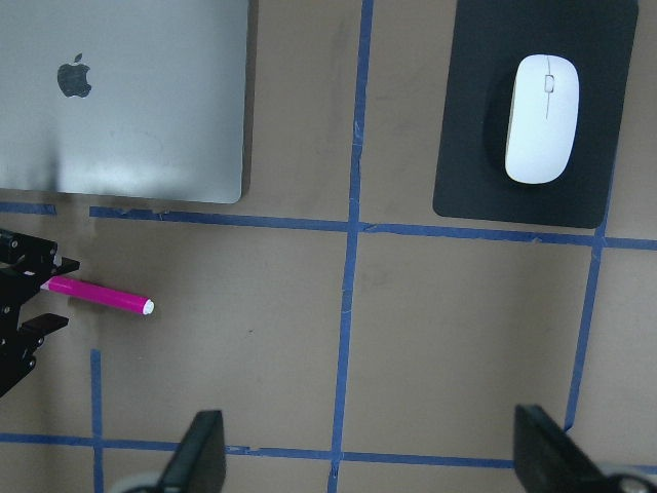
Is the mouse less than 22 centimeters away from the gripper tips or not?
A) No B) Yes

A

